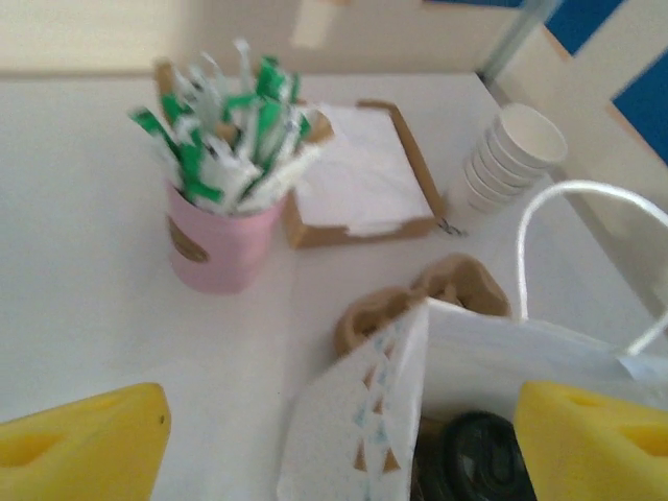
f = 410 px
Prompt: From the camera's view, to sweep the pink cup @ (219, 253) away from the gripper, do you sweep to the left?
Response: Yes

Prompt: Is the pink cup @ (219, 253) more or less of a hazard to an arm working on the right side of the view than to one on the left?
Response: Less

